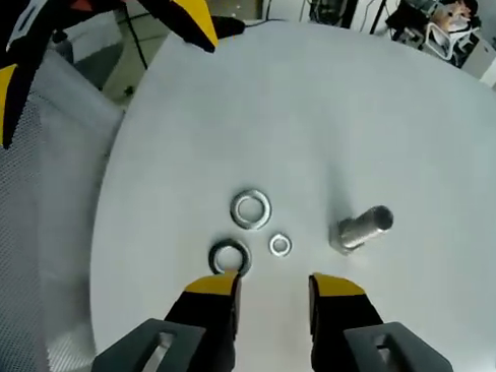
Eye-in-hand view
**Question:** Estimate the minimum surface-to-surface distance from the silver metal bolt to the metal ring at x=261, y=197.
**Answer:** 0.053 metres.

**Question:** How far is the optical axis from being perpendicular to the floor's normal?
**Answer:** 66°.

